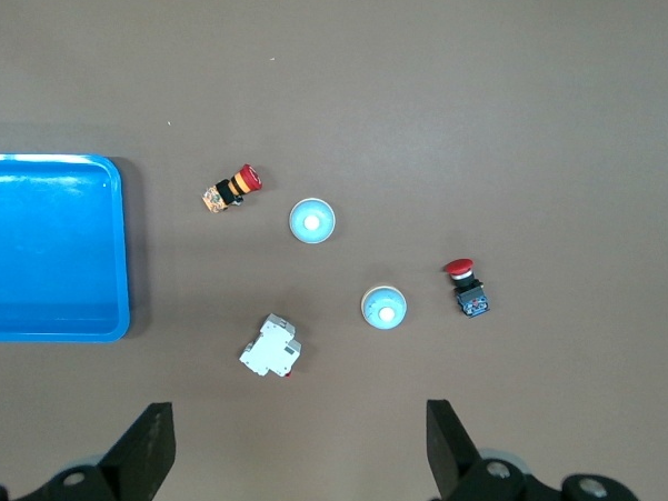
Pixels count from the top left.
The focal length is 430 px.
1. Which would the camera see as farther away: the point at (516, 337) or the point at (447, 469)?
the point at (516, 337)
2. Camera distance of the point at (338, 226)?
about 615 mm
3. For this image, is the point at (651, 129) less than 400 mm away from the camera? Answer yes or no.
no
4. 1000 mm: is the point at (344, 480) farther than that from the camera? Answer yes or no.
no
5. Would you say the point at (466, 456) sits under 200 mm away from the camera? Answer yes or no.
yes
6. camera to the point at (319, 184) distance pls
about 606 mm
